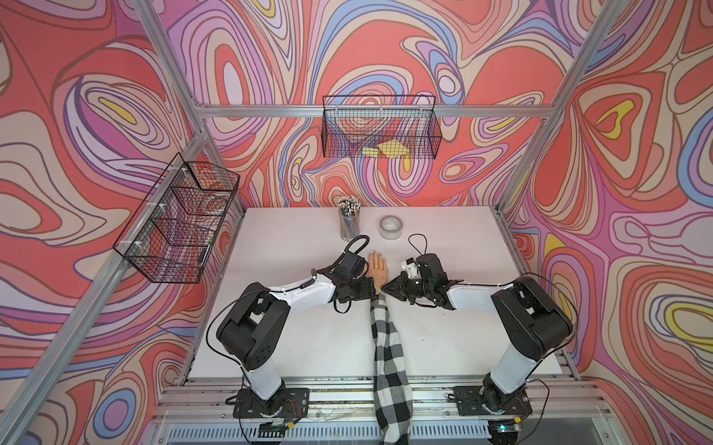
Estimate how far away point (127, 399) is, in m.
0.653
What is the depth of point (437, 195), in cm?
122.9
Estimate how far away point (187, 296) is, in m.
0.887
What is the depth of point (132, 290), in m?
0.682
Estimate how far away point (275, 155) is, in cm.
106.8
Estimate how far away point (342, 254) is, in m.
0.758
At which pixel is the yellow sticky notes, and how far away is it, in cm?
(393, 149), 93.3 cm
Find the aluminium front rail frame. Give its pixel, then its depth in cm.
(190, 404), 76.0 cm
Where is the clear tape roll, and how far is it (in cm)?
(390, 227), 115.1 cm
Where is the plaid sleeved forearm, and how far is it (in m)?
(389, 361), 0.784 m
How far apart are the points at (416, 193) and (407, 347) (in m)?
0.661
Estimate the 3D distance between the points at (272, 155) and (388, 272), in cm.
64.2
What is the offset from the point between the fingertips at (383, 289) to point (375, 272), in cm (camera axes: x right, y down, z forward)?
-1.9, -4.7, 7.5
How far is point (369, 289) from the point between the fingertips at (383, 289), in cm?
9.2
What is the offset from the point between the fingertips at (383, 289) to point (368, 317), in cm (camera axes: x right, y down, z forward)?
-4.9, 8.7, -2.8
